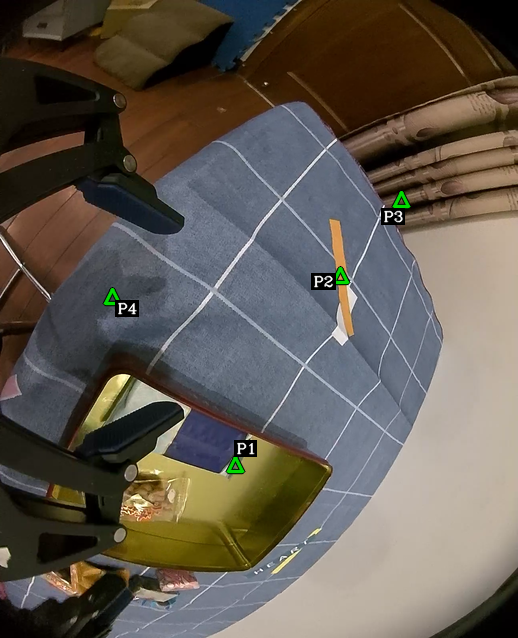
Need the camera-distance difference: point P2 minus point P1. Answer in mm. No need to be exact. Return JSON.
{"result_mm": 70}
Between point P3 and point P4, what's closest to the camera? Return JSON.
{"result": "point P4"}
